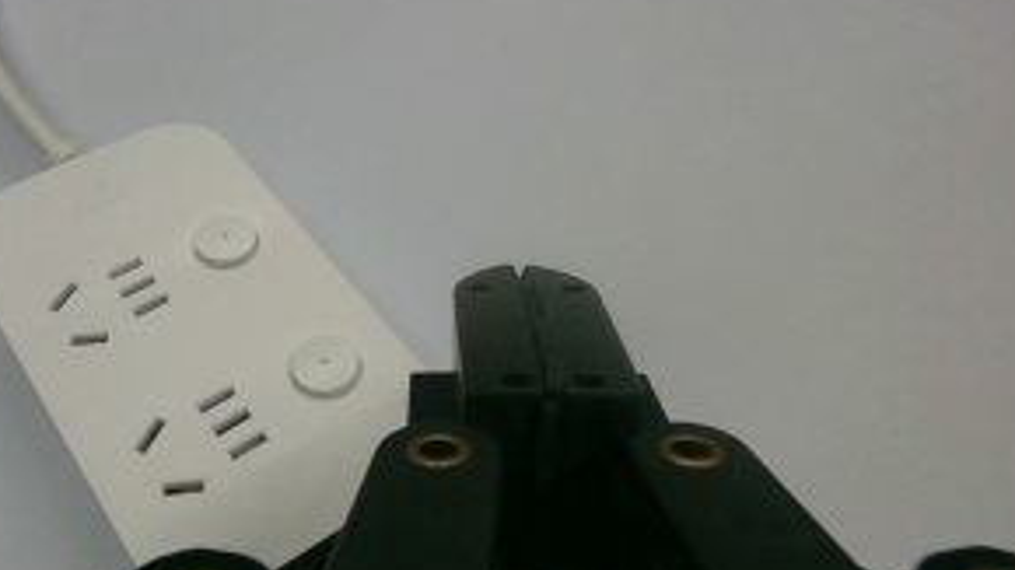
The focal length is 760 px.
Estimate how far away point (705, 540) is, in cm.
6.3
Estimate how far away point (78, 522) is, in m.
0.170
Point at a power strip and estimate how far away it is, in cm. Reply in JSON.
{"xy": [180, 368], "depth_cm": 15.8}
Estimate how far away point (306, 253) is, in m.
0.178
